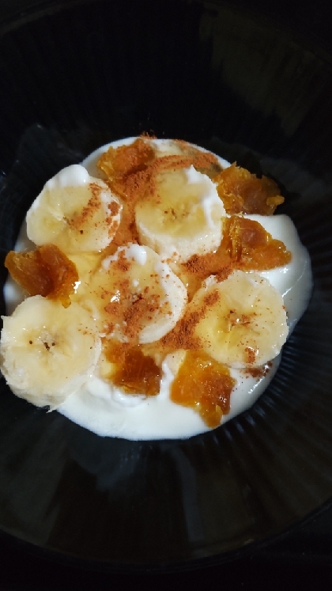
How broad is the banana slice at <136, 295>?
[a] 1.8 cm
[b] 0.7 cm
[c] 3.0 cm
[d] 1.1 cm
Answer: c
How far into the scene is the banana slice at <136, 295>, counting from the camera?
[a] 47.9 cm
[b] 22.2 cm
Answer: b
